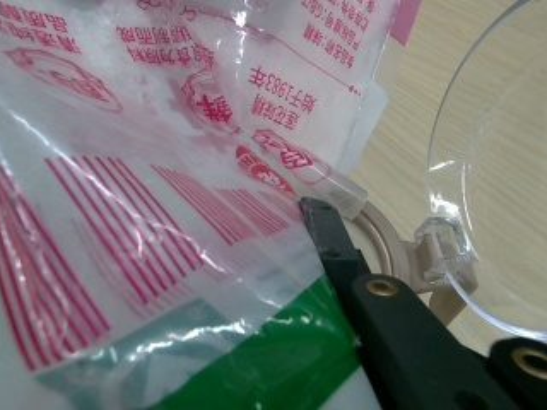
Measured from the camera, pixel (472, 74) is 110 millimeters away.
The camera's distance to pixel (491, 146) comes out to 277 millimeters.
Between pixel (520, 313) and pixel (460, 214), the one that lies farther from the camera is pixel (520, 313).
The distance from pixel (460, 214) to pixel (491, 146) is 190 millimeters.
In this image, the depth of pixel (414, 308) is roughly 64 millimeters.
By my estimate, pixel (494, 41) is 101 millimeters from the camera.
The vector from pixel (414, 308) to pixel (520, 313) has a length of 189 millimeters.
